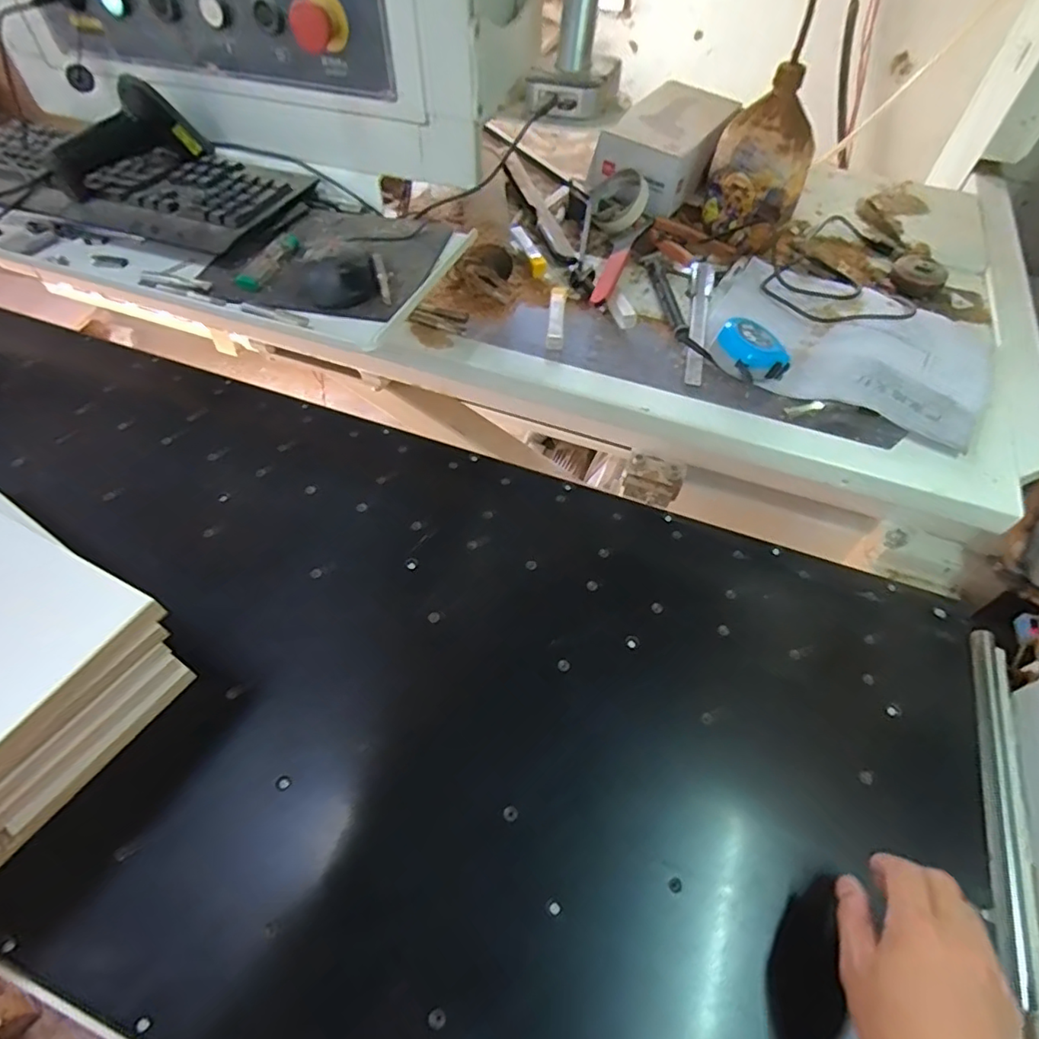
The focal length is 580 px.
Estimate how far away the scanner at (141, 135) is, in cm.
63.1
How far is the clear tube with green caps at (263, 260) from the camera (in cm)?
57.0
